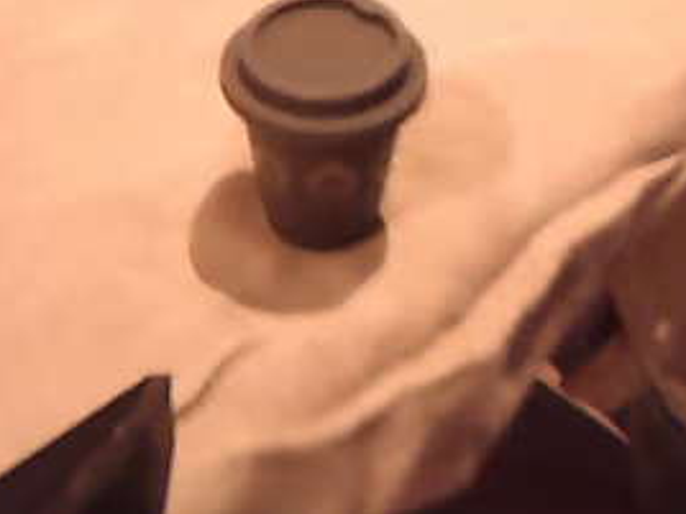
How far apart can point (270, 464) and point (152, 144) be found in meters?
0.078

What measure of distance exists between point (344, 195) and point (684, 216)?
124 mm

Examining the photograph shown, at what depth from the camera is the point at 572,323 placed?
0.242 metres

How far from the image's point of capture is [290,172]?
0.654 feet

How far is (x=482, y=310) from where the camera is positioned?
0.217m

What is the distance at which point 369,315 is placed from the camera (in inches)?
8.18

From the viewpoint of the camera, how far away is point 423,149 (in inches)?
9.35

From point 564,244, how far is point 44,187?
0.103 meters

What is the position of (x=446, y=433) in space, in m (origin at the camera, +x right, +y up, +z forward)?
(0.019, -0.031, 0.210)

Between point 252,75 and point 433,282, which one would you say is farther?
point 433,282

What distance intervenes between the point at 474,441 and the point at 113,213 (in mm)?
81

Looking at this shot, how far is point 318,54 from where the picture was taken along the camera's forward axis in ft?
0.635

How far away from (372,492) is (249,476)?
0.083 ft

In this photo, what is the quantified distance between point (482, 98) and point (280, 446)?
9.7 cm

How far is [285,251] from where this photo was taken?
217 millimetres

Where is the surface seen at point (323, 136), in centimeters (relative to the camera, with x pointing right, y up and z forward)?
(-0.3, 2.0, 18.7)

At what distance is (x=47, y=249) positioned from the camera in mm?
215

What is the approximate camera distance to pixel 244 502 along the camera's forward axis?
0.187 m

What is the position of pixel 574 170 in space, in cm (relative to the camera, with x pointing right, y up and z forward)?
(4.8, 1.8, 23.8)

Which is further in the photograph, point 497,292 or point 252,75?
point 497,292
